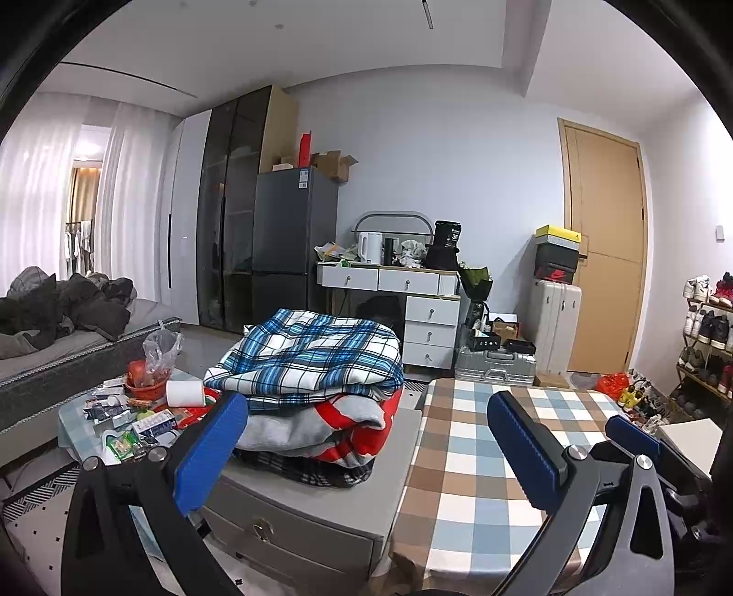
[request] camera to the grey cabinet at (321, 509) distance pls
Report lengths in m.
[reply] It's 0.309m away.
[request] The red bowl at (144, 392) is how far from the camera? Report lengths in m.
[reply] Approximately 0.609m.
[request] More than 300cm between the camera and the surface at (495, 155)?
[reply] nope
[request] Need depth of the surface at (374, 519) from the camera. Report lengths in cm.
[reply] Looks like 29.9cm.
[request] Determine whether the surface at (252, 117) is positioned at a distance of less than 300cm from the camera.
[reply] yep
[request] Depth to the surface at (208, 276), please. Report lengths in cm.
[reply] Its depth is about 212.6cm.
